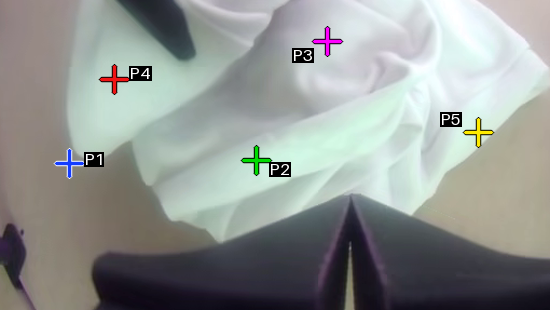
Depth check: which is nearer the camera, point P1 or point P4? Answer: point P4
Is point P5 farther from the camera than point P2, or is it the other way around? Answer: point P5
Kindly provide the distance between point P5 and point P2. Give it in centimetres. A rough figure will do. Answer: 13
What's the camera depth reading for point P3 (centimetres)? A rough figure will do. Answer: 14
